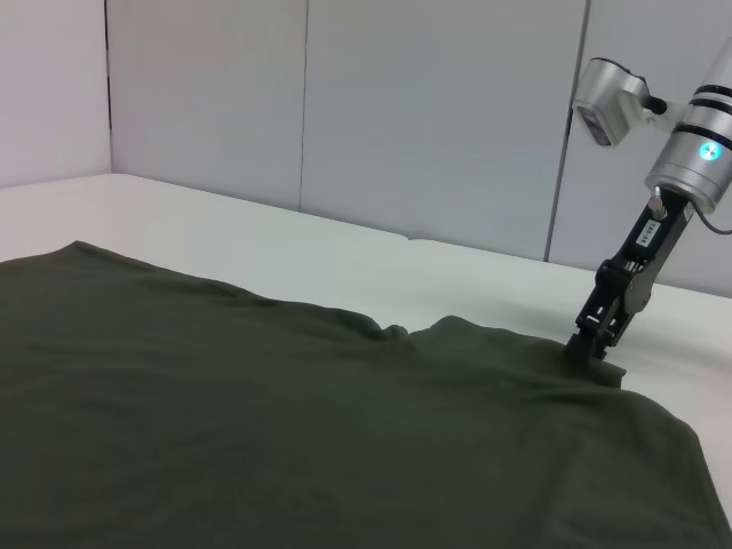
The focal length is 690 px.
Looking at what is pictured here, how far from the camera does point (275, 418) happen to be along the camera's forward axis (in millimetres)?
458

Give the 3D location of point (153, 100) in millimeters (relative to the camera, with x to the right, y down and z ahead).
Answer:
(-313, -275, 1076)

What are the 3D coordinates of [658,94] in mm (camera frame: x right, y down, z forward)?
(320, -198, 752)

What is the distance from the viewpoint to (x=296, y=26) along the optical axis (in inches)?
36.73

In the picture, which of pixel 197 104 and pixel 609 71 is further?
pixel 197 104

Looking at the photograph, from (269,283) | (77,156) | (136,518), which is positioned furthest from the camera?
(77,156)

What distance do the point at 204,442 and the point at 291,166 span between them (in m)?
0.631

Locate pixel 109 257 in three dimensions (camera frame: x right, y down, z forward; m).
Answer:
(-0.260, -0.022, 0.732)

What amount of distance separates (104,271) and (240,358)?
9.22 inches

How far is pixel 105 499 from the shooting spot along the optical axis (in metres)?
0.371

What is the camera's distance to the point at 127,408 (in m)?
0.459

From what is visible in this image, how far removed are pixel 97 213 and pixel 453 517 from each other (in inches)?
27.40

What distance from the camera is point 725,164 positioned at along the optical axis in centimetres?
50.0

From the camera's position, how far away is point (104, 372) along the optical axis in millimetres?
503

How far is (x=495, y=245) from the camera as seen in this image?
0.884 metres

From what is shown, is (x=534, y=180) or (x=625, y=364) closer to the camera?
(x=625, y=364)

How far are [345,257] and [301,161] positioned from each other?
0.230 m

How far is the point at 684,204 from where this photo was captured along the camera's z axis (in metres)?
0.517

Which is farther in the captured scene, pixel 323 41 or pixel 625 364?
pixel 323 41

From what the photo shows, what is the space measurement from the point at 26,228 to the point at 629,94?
667mm

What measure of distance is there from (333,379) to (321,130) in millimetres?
526

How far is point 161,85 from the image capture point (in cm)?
106.1

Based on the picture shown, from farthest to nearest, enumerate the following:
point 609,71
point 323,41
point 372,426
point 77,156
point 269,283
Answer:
1. point 77,156
2. point 323,41
3. point 269,283
4. point 609,71
5. point 372,426
